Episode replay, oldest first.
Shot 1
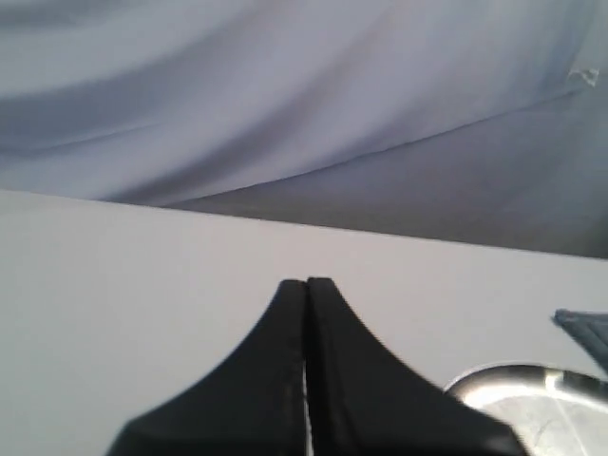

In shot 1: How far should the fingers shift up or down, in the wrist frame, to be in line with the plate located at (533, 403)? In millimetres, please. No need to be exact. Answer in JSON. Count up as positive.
{"up_mm": -231}
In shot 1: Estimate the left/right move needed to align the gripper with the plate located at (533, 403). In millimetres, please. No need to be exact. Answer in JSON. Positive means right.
{"right_mm": 199}
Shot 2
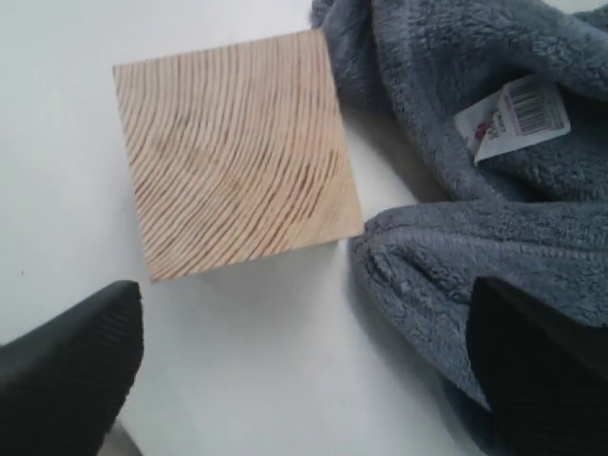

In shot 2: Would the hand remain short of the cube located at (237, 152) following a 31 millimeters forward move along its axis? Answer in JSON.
{"value": true}
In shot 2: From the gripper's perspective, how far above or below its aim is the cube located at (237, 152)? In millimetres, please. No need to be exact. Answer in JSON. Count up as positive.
{"up_mm": 31}
